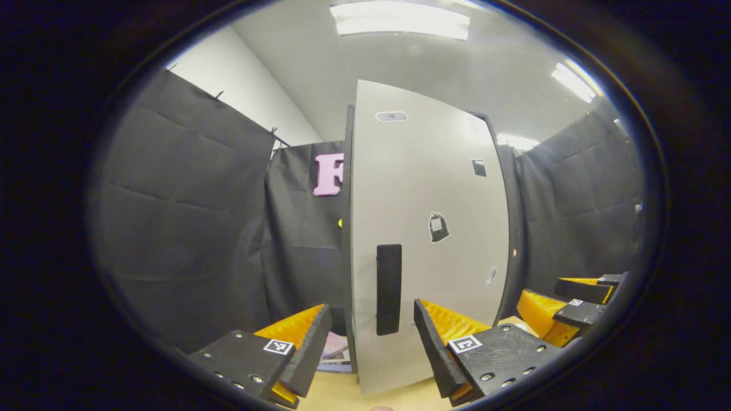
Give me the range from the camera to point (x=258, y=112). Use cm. around 150 centimeters
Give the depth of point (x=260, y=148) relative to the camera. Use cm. around 110 centimeters
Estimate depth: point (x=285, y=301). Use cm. around 89 centimeters
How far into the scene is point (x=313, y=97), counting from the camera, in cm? around 213 centimeters
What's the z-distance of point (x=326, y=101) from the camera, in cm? around 221 centimeters
